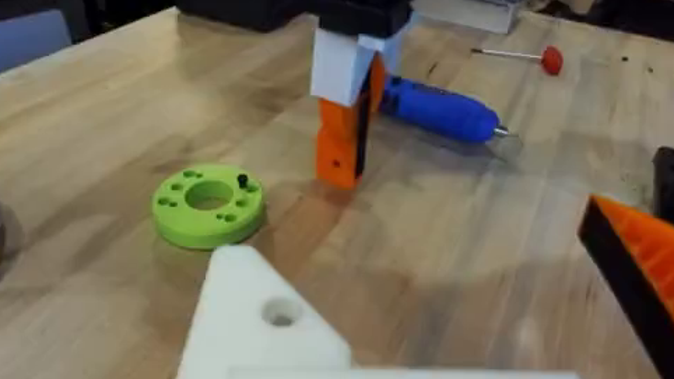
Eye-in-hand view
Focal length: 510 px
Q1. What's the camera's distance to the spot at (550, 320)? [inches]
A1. 14.1 inches

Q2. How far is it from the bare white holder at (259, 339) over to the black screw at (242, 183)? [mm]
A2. 303 millimeters

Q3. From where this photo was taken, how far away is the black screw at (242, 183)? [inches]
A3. 16.5 inches

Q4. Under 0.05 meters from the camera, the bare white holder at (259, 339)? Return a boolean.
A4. false

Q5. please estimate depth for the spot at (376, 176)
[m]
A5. 0.480 meters

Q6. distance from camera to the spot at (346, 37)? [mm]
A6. 337 millimeters

